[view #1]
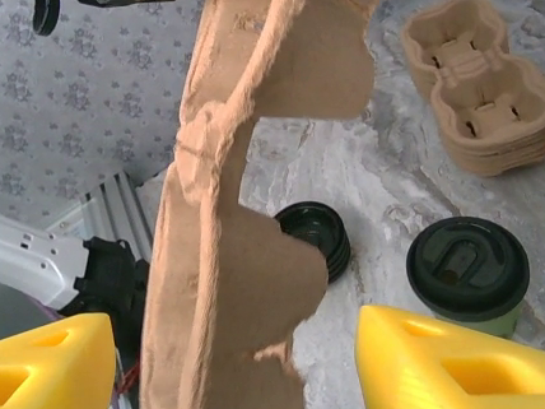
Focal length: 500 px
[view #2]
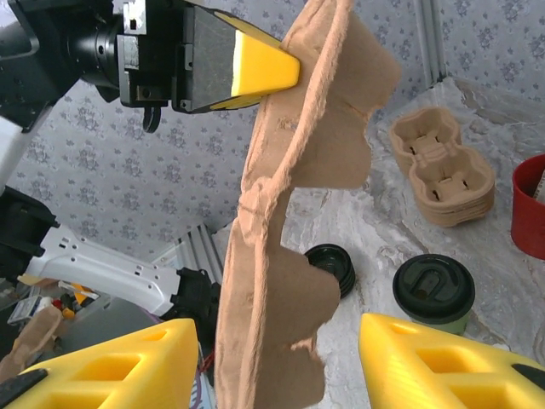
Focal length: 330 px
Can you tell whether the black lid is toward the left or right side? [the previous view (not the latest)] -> right
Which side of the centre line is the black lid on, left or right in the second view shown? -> right
